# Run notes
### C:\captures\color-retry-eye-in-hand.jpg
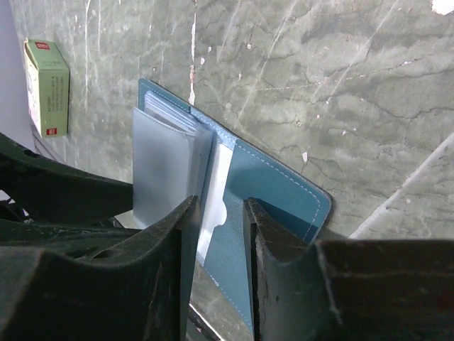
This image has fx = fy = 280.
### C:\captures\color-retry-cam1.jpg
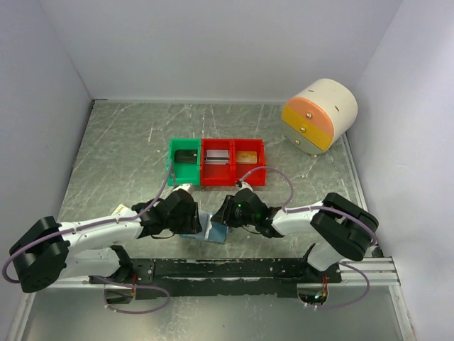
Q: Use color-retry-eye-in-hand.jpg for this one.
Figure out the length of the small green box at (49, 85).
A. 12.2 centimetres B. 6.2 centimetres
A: A. 12.2 centimetres
